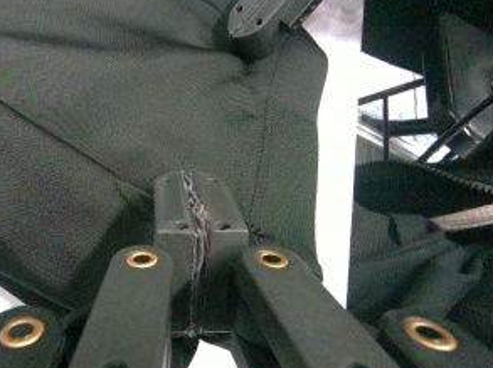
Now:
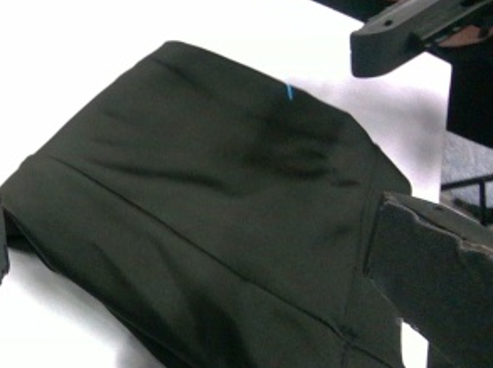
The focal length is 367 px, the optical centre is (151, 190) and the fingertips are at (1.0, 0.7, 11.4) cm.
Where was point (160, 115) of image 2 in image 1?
out of view
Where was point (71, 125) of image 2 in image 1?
out of view
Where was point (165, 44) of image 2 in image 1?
out of view
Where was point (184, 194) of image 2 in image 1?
[38, 61]
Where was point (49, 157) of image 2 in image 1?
out of view
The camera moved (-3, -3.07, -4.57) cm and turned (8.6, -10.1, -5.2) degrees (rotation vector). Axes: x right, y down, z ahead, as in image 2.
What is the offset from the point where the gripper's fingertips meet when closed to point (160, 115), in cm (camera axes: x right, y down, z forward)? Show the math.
Same point in image 1: out of view, so can't triangulate
Depth ≈ 22.3 cm
Right of the camera = (x - centre x) × depth / focal length = (160 - 151) × 22.3 / 367 = 0.5 cm
Down from the camera = (y - centre y) × depth / focal length = (115 - 190) × 22.3 / 367 = -4.6 cm
From the fingertips = (right, down, depth) - fingertips = (0.5, -4.6, 22.3) - (1.0, 0.7, 11.4) = (-0.5, -5.3, 10.9) cm
Would closing now pinch that exact spot? no
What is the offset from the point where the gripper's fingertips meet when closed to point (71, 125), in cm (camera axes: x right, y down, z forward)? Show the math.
Same point in image 1: out of view, so can't triangulate
Depth ≈ 20.1 cm
Right of the camera = (x - centre x) × depth / focal length = (71 - 151) × 20.1 / 367 = -4.4 cm
Down from the camera = (y - centre y) × depth / focal length = (125 - 190) × 20.1 / 367 = -3.6 cm
From the fingertips = (right, down, depth) - fingertips = (-4.4, -3.6, 20.1) - (1.0, 0.7, 11.4) = (-5.4, -4.3, 8.7) cm
Would closing now pinch that exact spot? no
